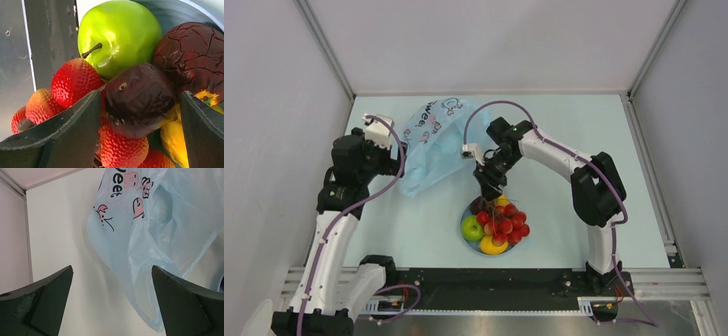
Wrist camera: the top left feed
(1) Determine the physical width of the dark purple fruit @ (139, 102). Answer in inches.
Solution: 1.9 in
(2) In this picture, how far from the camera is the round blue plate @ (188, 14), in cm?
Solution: 21.1 cm
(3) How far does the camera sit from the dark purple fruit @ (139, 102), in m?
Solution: 0.146 m
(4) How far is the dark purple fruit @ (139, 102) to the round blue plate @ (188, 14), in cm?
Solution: 10.6 cm
